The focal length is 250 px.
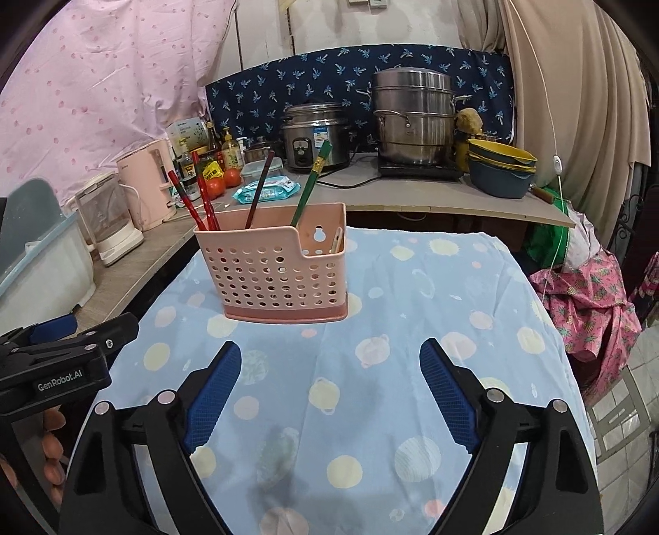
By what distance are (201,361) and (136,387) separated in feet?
0.390

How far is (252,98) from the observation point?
966mm

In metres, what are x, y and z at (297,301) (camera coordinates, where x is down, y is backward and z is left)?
(0.033, -0.333, 0.044)

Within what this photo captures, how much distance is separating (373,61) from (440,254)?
920 millimetres

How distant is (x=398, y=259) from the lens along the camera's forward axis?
44.9 cm

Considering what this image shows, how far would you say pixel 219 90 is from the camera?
3.068 feet

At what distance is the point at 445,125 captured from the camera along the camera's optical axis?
2.100 feet

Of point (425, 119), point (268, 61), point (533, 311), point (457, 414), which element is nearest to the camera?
point (457, 414)

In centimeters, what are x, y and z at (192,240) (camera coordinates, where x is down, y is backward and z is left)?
(-9.1, -57.6, 35.3)

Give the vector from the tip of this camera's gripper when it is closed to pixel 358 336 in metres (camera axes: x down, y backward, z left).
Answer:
(0.041, -0.193, -0.034)

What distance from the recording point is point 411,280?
0.401 metres

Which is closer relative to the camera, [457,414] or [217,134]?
[457,414]

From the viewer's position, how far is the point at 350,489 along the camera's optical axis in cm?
17.5

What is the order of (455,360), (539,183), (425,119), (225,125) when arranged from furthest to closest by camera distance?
(225,125), (539,183), (425,119), (455,360)

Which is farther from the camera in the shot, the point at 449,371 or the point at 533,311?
the point at 533,311

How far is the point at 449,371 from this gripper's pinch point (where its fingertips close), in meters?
0.064

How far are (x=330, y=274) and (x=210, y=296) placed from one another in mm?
227

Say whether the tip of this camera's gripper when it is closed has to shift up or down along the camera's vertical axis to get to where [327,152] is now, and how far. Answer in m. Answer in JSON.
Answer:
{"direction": "up", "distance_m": 0.176}

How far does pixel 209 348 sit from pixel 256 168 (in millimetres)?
690

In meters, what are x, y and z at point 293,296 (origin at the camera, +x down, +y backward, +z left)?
(0.026, -0.327, 0.049)

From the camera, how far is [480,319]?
32.0 centimetres

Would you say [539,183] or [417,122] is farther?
[539,183]

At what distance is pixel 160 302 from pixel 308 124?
72.7 cm

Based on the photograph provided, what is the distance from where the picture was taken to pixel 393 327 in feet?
1.075

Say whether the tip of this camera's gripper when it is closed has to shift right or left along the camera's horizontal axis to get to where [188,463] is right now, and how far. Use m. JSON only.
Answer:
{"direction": "left", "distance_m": 0.037}

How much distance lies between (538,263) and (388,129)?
27.56 inches

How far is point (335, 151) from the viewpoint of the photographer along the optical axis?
2.792 feet
